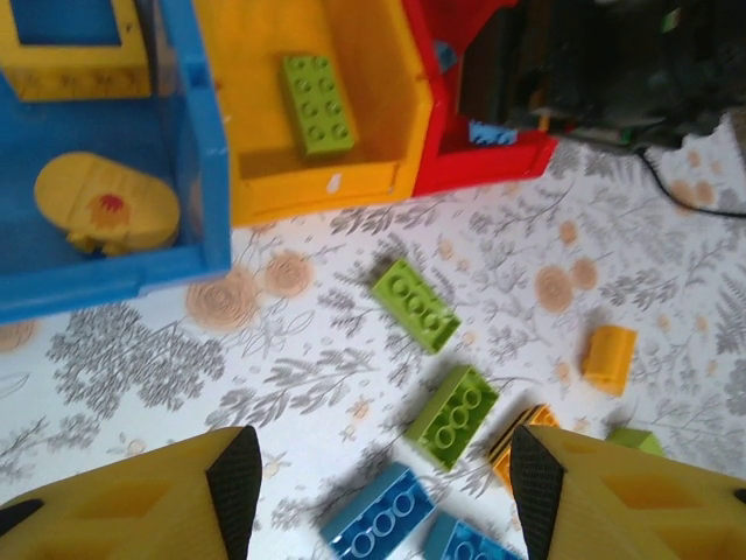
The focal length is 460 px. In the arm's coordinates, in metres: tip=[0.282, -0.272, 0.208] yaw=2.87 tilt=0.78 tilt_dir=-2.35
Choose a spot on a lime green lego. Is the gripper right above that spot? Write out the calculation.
Lime green lego: at (315, 98)
Where the gripper would land: (242, 405)
Offset right in the image ≈ 0.031 m
Offset up in the image ≈ 0.189 m
Image right, in the arm's axes = (cos(yaw), sin(yaw)) = (cos(2.87), sin(2.87)) = (-0.963, 0.268)
Image up, in the arm's axes = (-sin(yaw), cos(yaw)) = (-0.268, -0.963)
Move = offset right · image right + offset up · image up = 0.031 · (-0.963, 0.268) + 0.189 · (-0.268, -0.963) = (-0.081, -0.174) m
New position = tip + move = (0.282, -0.272) + (-0.081, -0.174) = (0.201, -0.446) m
Distance to move = √((-0.081)² + (-0.174)²) = 0.192 m
Lined up (within 0.02 m)? 0.192 ≥ 0.02, so no
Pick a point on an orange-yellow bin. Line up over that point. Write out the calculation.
Orange-yellow bin: at (364, 35)
Where the gripper would land: (242, 405)
Offset right in the image ≈ 0.055 m
Offset up in the image ≈ 0.224 m
Image right, in the arm's axes = (cos(yaw), sin(yaw)) = (cos(2.87), sin(2.87)) = (-0.963, 0.268)
Image up, in the arm's axes = (-sin(yaw), cos(yaw)) = (-0.268, -0.963)
Move = offset right · image right + offset up · image up = 0.055 · (-0.963, 0.268) + 0.224 · (-0.268, -0.963) = (-0.113, -0.201) m
New position = tip + move = (0.282, -0.272) + (-0.113, -0.201) = (0.169, -0.473) m
Distance to move = √((-0.113)² + (-0.201)²) = 0.231 m
Already lined up (within 0.02 m)? 0.231 ≥ 0.02, so no
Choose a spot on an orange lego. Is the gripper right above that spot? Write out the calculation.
Orange lego: at (607, 362)
Where the gripper would land: (242, 405)
Offset right in the image ≈ 0.272 m
Offset up in the image ≈ 0.024 m
Image right, in the arm's axes = (cos(yaw), sin(yaw)) = (cos(2.87), sin(2.87)) = (-0.963, 0.268)
Image up, in the arm's axes = (-sin(yaw), cos(yaw)) = (-0.268, -0.963)
Move = offset right · image right + offset up · image up = 0.272 · (-0.963, 0.268) + 0.024 · (-0.268, -0.963) = (-0.268, 0.050) m
New position = tip + move = (0.282, -0.272) + (-0.268, 0.050) = (0.014, -0.222) m
Distance to move = √((-0.268)² + 0.050²) = 0.273 m
Lined up (within 0.02 m)? 0.273 ≥ 0.02, so no
